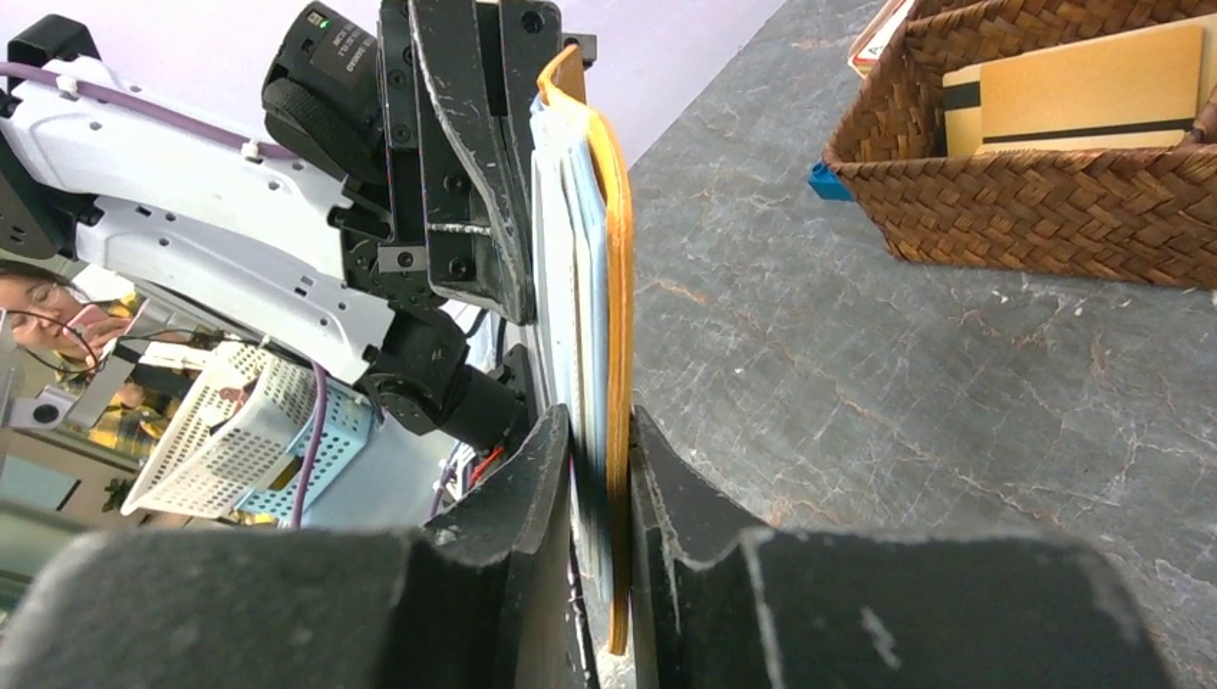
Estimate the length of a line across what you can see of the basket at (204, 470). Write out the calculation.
Physical size: about 24.7 cm
Edges: (187, 514), (279, 358)
Size in pixels = sqrt((279 - 187)^2 + (514 - 358)^2) = 181 px
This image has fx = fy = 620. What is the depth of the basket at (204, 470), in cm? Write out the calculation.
Distance = focal length * physical size / size in pixels = 620 * 24.7 / 181 = 84.6 cm
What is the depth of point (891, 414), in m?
0.300
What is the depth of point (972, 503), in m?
0.252
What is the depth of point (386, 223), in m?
0.337
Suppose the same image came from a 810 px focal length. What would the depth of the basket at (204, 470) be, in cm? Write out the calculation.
Distance = focal length * physical size / size in pixels = 810 * 24.7 / 181 = 110.5 cm
